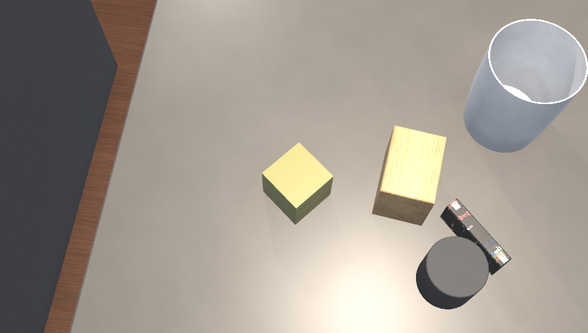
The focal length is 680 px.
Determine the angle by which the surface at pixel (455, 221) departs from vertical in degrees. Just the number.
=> 1
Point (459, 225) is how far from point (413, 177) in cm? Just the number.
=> 5.7
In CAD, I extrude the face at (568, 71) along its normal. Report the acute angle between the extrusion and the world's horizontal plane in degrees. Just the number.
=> 1
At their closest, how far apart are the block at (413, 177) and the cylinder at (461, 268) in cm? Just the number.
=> 2.4
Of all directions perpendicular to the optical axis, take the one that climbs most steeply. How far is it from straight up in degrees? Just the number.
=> 67
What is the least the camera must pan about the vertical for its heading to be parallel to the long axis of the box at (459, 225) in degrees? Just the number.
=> 39
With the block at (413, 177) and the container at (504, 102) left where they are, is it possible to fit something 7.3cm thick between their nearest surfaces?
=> no
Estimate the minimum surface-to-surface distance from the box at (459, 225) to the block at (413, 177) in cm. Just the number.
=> 1.3
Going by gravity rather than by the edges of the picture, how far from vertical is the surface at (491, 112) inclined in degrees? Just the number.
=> 1
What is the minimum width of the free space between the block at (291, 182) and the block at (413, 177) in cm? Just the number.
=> 3.6
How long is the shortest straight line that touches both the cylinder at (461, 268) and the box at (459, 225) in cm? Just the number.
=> 0.9
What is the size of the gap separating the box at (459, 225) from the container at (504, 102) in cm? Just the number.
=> 6.2
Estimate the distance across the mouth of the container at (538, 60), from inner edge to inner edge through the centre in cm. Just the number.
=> 7.0
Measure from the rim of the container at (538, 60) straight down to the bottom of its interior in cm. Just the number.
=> 8.8
